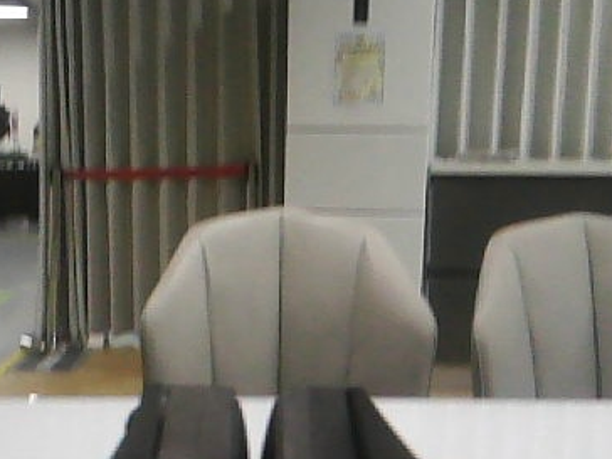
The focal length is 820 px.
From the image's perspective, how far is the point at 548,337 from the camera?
4.552ft

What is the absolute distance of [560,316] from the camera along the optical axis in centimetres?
140.1

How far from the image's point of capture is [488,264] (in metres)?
1.398

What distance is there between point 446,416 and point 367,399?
80.5 centimetres

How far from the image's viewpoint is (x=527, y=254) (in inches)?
55.50

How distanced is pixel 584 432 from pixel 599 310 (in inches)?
24.30

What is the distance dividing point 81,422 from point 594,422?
527 mm

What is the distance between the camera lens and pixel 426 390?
4.275 ft

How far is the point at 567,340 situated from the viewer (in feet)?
4.584

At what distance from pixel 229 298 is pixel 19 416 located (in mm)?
594

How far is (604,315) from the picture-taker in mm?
1417

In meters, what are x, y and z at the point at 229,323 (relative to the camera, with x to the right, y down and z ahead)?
(-0.129, 0.159, 1.382)

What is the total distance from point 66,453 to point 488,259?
0.866m

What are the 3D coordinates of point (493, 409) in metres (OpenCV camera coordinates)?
(0.202, 0.195, 0.905)

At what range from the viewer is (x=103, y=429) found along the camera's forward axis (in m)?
0.792

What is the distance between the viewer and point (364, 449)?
0.324ft

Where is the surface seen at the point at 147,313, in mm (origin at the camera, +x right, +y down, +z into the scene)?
(-250, 132, 1282)
